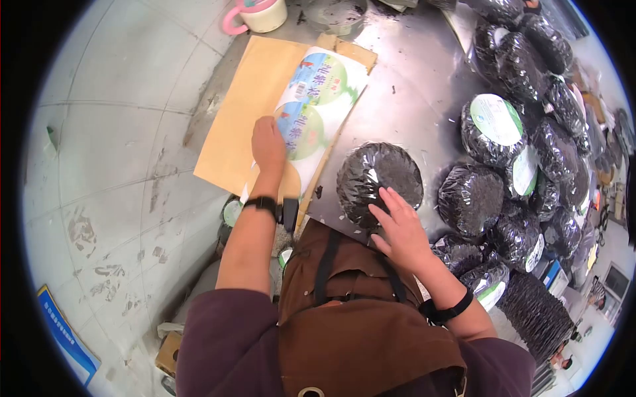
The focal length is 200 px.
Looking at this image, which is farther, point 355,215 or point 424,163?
point 424,163

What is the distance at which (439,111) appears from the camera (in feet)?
1.500

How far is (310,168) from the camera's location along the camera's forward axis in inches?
18.50

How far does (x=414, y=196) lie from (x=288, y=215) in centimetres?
27.2

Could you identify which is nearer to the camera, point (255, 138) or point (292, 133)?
point (255, 138)

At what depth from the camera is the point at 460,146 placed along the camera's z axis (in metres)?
0.486

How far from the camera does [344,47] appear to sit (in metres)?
0.406

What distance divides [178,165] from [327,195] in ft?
1.697

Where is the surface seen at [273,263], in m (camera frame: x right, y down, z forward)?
(-0.394, 0.430, 1.273)

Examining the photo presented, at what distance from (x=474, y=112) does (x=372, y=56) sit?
0.293 meters

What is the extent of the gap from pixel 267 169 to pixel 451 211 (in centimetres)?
44.7

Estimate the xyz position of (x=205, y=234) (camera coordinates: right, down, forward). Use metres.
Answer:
(-0.708, 0.198, 0.973)

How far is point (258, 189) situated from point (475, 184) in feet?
1.629

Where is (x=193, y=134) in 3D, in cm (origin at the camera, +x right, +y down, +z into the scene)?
(-41.9, -19.6, 48.9)

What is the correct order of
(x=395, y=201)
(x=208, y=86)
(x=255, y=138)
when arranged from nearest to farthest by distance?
(x=395, y=201) < (x=255, y=138) < (x=208, y=86)

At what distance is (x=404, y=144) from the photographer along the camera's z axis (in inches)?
18.99

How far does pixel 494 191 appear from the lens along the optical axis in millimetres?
410

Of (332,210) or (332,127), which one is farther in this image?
(332,210)

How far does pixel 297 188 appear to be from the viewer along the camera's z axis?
0.466 meters

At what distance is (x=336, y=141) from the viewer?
18.98 inches

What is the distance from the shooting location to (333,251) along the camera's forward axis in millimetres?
481

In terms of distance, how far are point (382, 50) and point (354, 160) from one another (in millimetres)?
336

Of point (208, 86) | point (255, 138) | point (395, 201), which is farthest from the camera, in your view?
point (208, 86)
